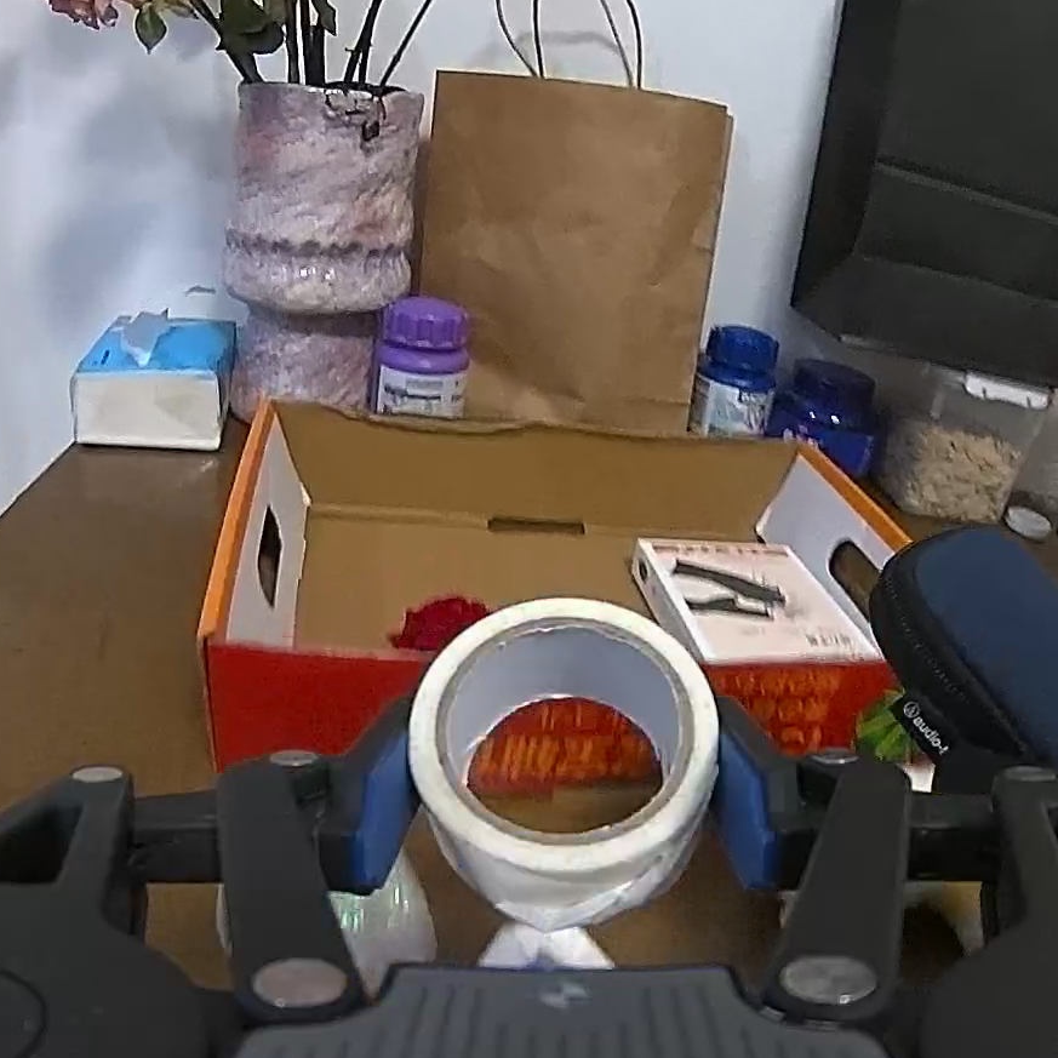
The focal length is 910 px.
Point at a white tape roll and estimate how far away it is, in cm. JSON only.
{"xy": [529, 652], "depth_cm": 15.0}
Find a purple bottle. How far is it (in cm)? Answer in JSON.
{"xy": [422, 335], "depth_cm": 57.7}
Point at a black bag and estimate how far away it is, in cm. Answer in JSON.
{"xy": [1034, 89], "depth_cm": 52.9}
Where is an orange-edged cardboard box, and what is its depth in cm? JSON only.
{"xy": [354, 521], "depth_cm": 51.6}
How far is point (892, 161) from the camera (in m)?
0.551
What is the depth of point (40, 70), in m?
0.588
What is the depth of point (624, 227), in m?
0.598
